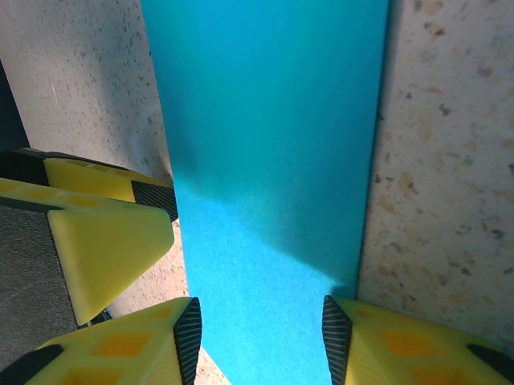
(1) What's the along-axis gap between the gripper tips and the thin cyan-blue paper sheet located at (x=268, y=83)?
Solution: Estimated 2 cm.
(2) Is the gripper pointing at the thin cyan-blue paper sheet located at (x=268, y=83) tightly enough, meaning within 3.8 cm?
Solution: Nope.
